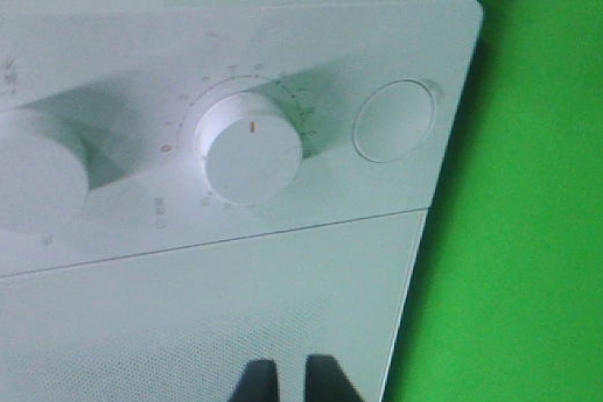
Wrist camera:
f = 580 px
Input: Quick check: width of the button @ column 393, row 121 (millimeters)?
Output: 34
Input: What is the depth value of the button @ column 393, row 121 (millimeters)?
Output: 224
